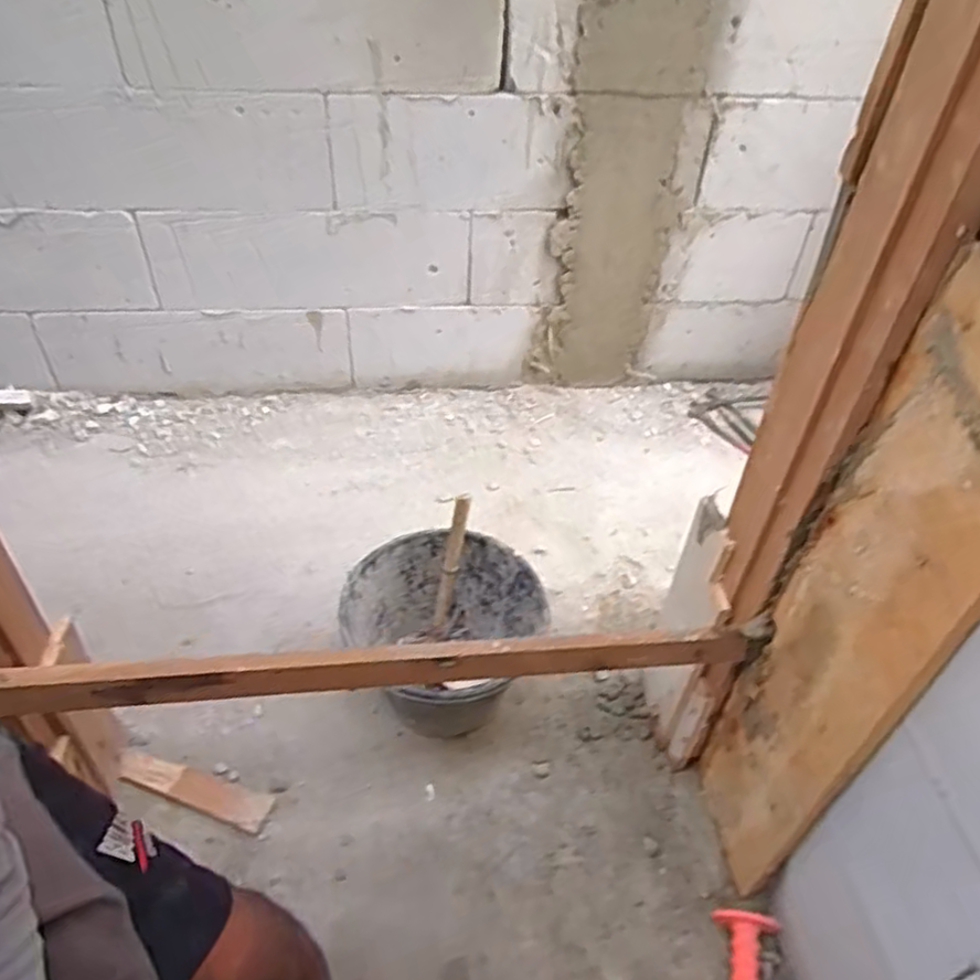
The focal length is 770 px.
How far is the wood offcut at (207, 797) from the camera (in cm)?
104.8
